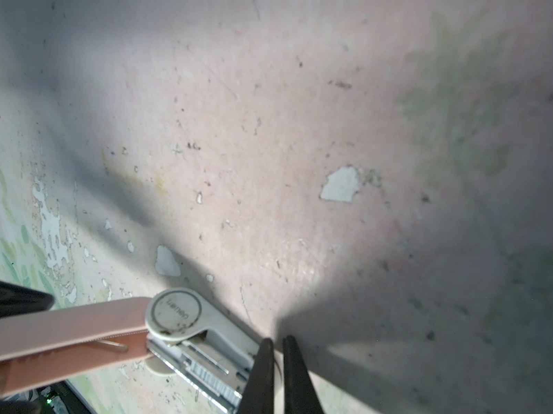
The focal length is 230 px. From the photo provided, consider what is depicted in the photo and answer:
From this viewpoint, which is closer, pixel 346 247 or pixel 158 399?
pixel 346 247

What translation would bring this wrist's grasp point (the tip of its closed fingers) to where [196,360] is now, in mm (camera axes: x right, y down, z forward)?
(-31, 4, 0)

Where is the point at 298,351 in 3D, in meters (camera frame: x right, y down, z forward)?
(0.008, 0.049, 0.083)

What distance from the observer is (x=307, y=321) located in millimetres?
87

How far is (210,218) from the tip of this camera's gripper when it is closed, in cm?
5.7

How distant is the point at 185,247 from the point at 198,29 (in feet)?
0.28

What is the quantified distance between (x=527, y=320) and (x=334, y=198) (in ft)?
0.18

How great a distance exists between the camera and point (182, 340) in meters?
0.09

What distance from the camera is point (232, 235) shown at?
0.10 metres

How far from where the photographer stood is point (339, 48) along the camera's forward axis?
6.3 cm

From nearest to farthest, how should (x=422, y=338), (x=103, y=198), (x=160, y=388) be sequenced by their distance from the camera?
(x=422, y=338) → (x=103, y=198) → (x=160, y=388)

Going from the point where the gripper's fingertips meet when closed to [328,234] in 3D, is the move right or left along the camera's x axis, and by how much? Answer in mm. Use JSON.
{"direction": "right", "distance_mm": 18}

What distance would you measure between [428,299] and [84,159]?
0.599 feet

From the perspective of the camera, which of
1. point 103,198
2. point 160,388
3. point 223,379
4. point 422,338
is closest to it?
point 422,338

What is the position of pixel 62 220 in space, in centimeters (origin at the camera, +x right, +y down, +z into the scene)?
(-16.4, 1.0, 17.8)

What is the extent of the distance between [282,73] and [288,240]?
5.0cm

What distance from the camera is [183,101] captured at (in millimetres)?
93

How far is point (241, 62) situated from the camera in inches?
3.05

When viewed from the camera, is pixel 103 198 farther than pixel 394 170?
Yes

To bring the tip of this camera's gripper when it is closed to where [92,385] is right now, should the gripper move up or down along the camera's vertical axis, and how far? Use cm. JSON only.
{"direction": "down", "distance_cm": 13.1}

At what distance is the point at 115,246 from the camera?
5.79 inches

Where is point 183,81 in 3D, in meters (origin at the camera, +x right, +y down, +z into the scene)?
(-0.035, -0.045, 0.091)

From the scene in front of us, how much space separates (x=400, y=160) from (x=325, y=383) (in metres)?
0.08

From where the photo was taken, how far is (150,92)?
100 millimetres

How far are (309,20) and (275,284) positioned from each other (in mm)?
81

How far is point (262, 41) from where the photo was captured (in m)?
0.07
